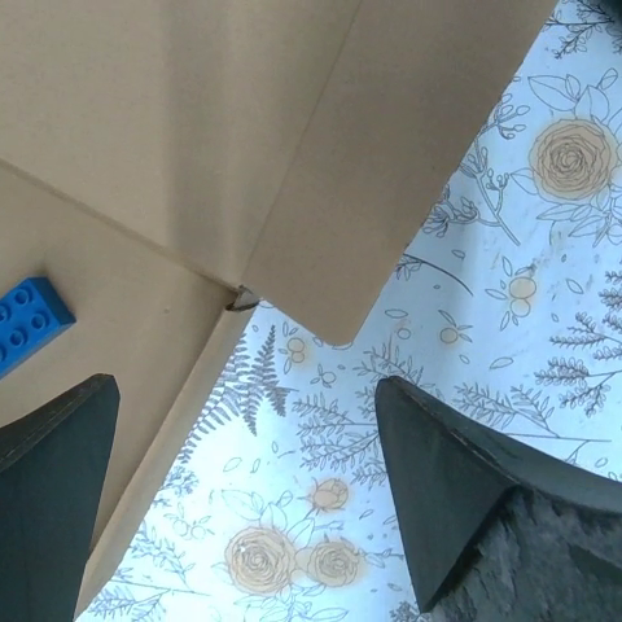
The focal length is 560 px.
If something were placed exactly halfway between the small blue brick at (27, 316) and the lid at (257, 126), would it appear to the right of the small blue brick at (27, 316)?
yes
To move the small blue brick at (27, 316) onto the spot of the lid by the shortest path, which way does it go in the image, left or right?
right
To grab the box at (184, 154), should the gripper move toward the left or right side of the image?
left
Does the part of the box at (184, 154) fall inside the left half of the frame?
yes
